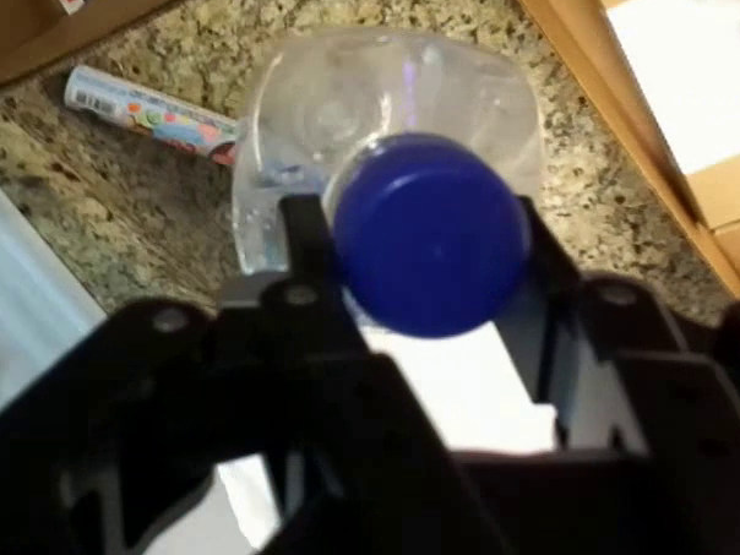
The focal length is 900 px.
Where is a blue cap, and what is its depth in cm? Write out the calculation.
Pixel: (426, 218)
Endpoints: (341, 195), (516, 282)
Apparent size = √((516 - 341)² + (282 - 195)²) = 195 px
Actual size ≈ 3.2 cm
Depth = focal length · actual size / apparent size = 900 · 3.2 / 195 = 14.8 cm
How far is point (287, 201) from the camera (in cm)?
16.8
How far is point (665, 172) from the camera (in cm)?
61.5
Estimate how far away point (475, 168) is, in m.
0.15
